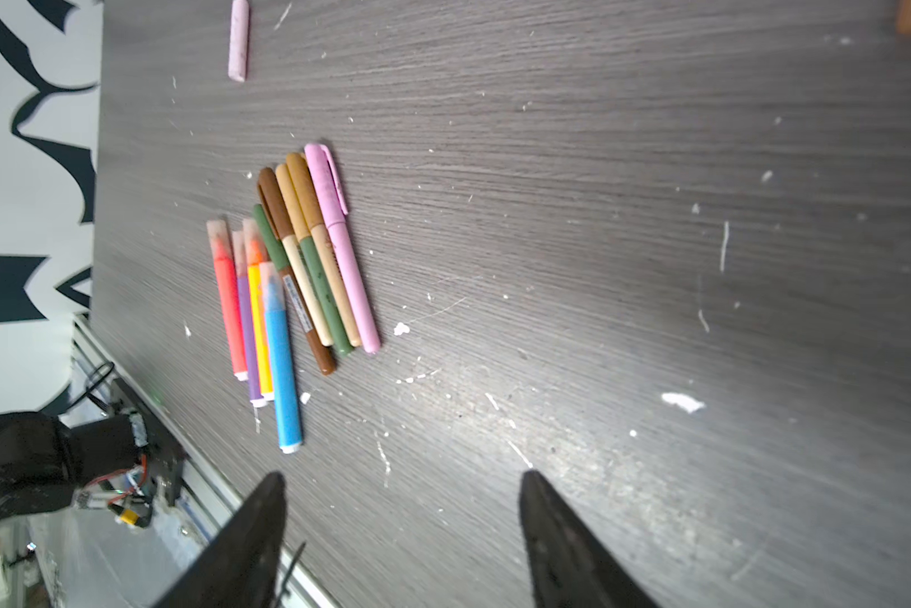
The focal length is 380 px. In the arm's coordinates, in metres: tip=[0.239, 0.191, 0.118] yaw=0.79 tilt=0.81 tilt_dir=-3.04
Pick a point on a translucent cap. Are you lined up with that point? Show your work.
Translucent cap: at (270, 284)
Where the gripper would land if lowered straight down: (544, 392)
Error right in the image ≈ -0.198 m
Error up in the image ≈ 0.047 m
Image right, in the arm's axes = (cos(yaw), sin(yaw)) = (cos(0.79), sin(0.79)) = (0.704, 0.710)
Image up, in the arm's axes = (-sin(yaw), cos(yaw)) = (-0.710, 0.704)
Move = error right × image right + error up × image up = -0.198 × (0.704, 0.710) + 0.047 × (-0.710, 0.704) = (-0.173, -0.107) m
New position = tip + move = (0.239, 0.191) + (-0.173, -0.107) = (0.066, 0.084) m
Distance to move = √((-0.173)² + (-0.107)²) = 0.203 m
Lined up (within 0.02 m)? 0.203 ≥ 0.02, so no
